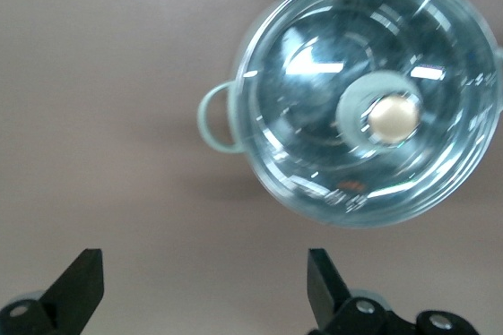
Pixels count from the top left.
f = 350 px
(1) How much is the width of the tan knob? Use millimeters.
Solution: 35 mm
(2) Where along the depth axis is the tan knob, counting from the camera? Use millimeters.
Solution: 262 mm
